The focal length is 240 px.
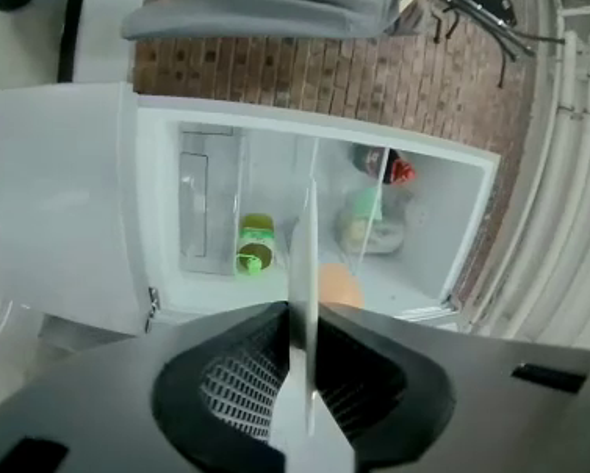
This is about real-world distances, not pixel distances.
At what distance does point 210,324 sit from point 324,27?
560 mm

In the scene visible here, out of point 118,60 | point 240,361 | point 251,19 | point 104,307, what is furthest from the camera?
point 118,60

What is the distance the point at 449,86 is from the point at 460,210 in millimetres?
772

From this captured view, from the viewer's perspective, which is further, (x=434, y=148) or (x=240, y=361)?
(x=434, y=148)

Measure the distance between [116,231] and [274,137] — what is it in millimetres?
581

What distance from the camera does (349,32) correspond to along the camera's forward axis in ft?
1.27

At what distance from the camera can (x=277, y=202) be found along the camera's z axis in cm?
88.2

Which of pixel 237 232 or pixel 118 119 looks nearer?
pixel 118 119

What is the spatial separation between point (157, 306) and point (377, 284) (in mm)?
599

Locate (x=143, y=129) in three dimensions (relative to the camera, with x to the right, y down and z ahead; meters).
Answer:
(-0.263, -0.173, 0.336)

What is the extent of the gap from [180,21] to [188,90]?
47.4 centimetres

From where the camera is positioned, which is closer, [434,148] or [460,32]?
[434,148]

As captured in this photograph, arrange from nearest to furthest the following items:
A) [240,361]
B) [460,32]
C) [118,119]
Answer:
[240,361] → [118,119] → [460,32]

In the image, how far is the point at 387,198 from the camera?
32.95 inches

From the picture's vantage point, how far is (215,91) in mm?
770

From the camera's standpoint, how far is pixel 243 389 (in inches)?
3.38

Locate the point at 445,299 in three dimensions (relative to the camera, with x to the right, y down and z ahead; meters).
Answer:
(0.450, 0.208, 0.653)

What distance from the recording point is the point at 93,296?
409mm

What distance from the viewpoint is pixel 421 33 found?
0.43 m

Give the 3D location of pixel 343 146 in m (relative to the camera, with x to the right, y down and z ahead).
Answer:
(0.178, -0.324, 0.801)

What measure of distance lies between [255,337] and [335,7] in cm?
58.0

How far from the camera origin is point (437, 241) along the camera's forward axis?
65.7 cm

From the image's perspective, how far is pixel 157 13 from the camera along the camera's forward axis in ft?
1.00
